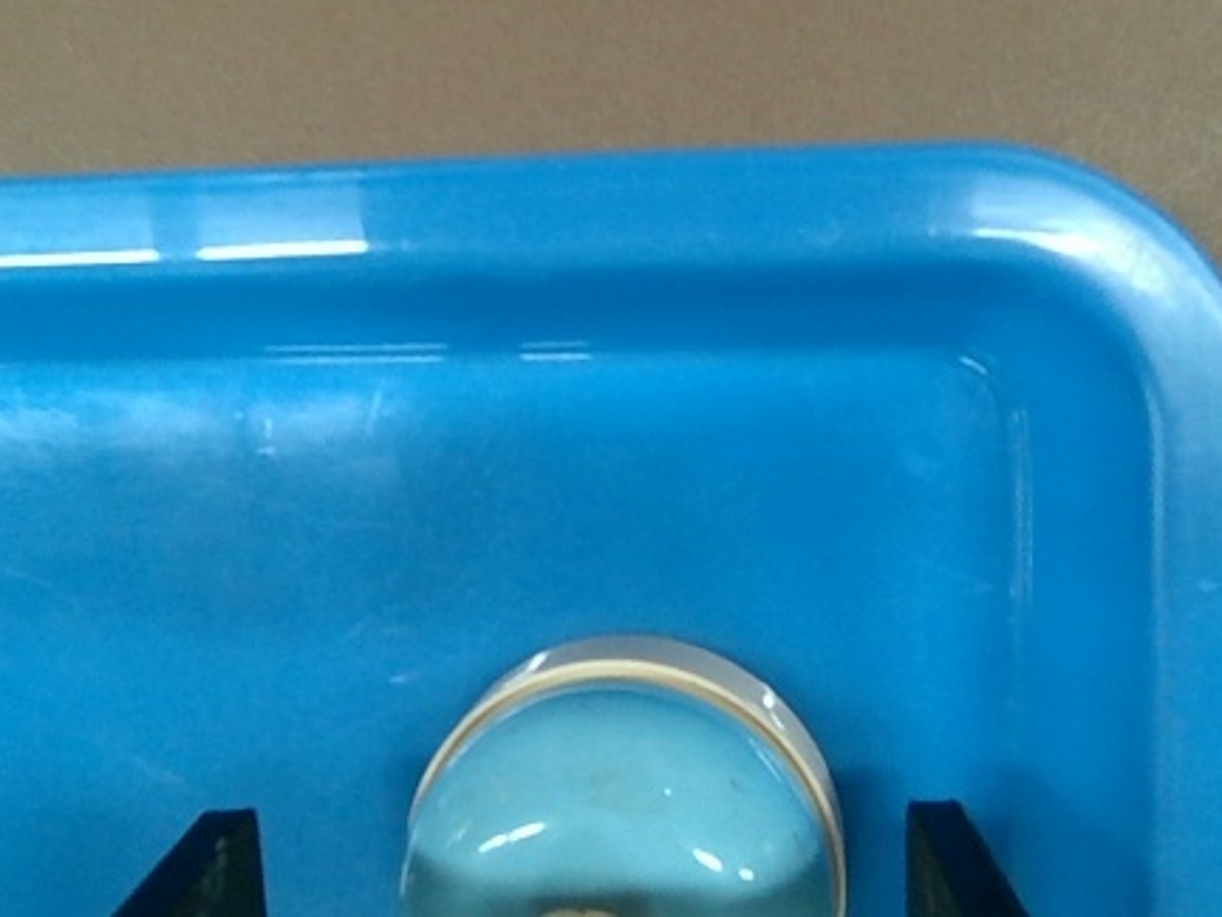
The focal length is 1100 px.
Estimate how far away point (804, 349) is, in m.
0.16
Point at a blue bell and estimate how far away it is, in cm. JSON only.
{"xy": [615, 870], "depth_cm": 13.1}
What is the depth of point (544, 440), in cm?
16.6
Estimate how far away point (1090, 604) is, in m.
0.14
